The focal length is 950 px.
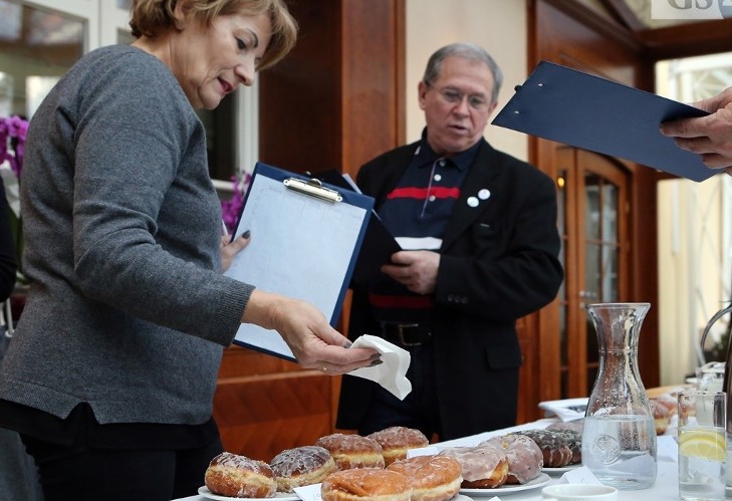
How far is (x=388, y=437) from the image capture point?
53.5 inches

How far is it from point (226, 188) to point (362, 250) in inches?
66.4

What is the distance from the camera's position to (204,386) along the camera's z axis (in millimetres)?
1389

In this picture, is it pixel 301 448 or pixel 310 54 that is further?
pixel 310 54

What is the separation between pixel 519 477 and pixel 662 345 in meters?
7.20

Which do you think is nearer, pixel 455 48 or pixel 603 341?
pixel 603 341

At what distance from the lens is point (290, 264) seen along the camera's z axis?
1.71 m

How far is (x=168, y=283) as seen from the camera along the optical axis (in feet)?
3.95

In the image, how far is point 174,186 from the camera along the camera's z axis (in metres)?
1.38

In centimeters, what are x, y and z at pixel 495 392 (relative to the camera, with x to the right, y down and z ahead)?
(32, 35, 231)

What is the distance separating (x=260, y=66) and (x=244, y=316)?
61cm

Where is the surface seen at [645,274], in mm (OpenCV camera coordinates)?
(2208, 191, 7446)

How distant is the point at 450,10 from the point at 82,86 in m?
3.80

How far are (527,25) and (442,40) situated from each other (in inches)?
43.5

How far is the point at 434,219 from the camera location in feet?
7.83

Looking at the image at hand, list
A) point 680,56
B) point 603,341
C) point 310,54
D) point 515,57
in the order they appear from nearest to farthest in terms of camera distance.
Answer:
point 603,341, point 310,54, point 515,57, point 680,56

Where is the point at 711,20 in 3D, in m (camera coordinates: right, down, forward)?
(2.43, -1.61, 6.62)

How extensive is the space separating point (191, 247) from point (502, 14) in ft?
14.4

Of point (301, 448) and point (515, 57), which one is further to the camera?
point (515, 57)

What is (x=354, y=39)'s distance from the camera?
13.3ft

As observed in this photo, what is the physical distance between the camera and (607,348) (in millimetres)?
1255

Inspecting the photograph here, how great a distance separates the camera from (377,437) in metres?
1.37

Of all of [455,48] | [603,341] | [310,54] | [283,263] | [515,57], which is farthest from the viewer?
[515,57]
